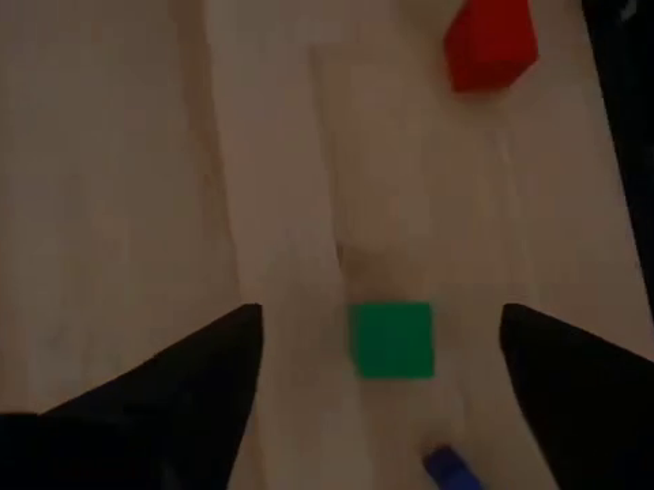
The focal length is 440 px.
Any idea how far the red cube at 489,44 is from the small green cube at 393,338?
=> Approx. 13.3 centimeters
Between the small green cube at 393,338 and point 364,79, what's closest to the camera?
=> The small green cube at 393,338
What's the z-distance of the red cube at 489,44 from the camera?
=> Approx. 18.9 centimeters
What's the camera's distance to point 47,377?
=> Approx. 18.9 centimeters
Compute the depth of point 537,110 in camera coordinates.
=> Approx. 21.8 centimeters
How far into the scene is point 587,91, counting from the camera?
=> Approx. 22.1 centimeters
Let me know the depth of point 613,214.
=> Approx. 21.5 centimeters
